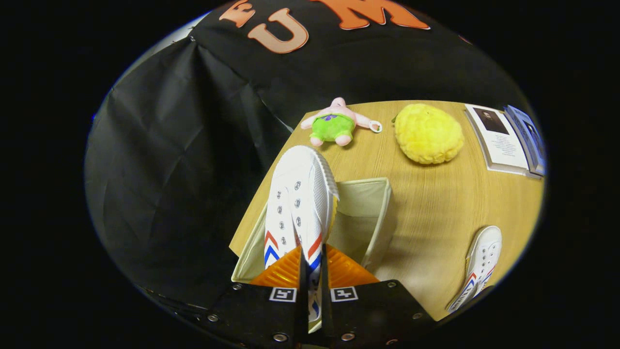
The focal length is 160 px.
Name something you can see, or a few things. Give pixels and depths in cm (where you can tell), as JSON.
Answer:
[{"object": "white shoe", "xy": [300, 193], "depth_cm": 13.2}, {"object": "pink plush toy", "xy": [334, 123], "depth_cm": 44.6}, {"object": "storage box", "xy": [375, 213]}, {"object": "yellow plush", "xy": [427, 134], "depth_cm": 24.3}, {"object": "wooden table", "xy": [435, 203], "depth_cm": 25.7}]

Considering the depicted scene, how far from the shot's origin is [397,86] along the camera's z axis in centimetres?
47.7

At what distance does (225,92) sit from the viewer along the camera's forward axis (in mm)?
730

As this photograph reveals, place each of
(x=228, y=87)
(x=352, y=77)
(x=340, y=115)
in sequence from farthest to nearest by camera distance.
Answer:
(x=228, y=87) → (x=352, y=77) → (x=340, y=115)

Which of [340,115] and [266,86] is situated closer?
[340,115]

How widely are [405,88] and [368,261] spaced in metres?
0.699

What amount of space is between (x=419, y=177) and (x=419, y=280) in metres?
0.259

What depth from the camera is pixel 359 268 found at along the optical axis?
0.091 metres

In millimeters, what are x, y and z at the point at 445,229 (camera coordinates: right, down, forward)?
(257, 108, 217)

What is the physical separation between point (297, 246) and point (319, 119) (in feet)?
1.479

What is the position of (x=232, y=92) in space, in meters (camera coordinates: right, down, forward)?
(-0.513, -0.638, 0.760)

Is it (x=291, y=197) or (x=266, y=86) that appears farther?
(x=266, y=86)

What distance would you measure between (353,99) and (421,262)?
790mm

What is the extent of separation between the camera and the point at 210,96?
0.670m

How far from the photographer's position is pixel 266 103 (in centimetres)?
92.0

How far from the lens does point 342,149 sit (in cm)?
50.5

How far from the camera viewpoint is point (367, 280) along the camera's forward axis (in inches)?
2.99

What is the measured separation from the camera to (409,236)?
25.8 centimetres
